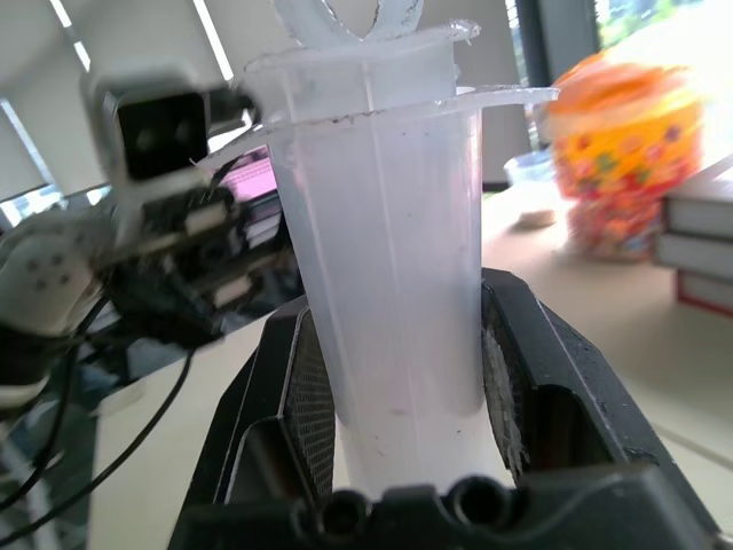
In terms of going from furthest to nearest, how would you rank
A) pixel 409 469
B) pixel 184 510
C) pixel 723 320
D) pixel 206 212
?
pixel 723 320
pixel 206 212
pixel 409 469
pixel 184 510

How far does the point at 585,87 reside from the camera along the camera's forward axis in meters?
0.425

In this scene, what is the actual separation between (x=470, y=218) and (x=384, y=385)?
0.034 meters

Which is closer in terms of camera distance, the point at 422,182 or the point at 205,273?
the point at 422,182

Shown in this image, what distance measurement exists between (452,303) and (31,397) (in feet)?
1.023

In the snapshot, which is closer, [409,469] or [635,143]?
[409,469]

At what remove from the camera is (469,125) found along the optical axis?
0.223 ft

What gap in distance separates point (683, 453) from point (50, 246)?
36.9cm

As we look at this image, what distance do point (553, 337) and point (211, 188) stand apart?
16.2 cm

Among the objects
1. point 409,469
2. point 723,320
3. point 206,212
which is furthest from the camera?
point 723,320

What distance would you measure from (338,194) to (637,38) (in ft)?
1.743

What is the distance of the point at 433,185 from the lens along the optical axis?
69 millimetres

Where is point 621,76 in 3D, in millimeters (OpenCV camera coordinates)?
(239, -182, 410)

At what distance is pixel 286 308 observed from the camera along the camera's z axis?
8.7 cm

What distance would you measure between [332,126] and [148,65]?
5.78 inches

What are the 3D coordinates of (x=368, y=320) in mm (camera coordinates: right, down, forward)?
(1, 8, 77)

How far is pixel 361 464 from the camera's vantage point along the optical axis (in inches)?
3.74

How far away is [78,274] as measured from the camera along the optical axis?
0.823ft

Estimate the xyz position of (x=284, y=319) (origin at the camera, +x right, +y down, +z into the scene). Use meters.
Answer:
(-0.014, 0.008, 0.083)

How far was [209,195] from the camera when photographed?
0.190 meters

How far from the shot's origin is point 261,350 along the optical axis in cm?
7.5

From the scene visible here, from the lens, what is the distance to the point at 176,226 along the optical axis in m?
0.186

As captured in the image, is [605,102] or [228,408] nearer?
[228,408]
